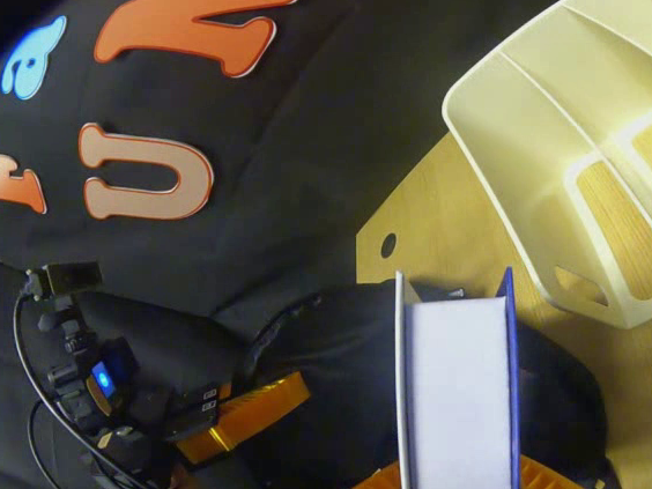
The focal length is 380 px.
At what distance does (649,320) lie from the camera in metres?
0.226

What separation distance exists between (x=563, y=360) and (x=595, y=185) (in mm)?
226

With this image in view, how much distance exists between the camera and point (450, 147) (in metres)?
0.637

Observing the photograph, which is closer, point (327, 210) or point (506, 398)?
point (506, 398)

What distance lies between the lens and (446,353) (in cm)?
10.7

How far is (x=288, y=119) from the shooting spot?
616 mm

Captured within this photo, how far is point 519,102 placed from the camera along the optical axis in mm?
314

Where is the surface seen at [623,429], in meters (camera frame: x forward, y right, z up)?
(0.206, 0.252, -0.180)

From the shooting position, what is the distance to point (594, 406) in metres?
0.232

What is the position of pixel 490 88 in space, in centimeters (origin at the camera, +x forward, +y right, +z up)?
(30.9, 14.2, 18.1)

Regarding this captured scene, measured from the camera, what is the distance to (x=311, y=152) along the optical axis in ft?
2.250

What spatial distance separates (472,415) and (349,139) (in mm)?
625

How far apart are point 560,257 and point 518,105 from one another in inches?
7.37

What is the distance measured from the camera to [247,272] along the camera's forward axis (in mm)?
1043

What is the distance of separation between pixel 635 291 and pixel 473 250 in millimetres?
262

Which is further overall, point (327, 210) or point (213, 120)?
point (327, 210)

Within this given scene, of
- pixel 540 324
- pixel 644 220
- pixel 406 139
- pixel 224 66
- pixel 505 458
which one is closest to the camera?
pixel 505 458
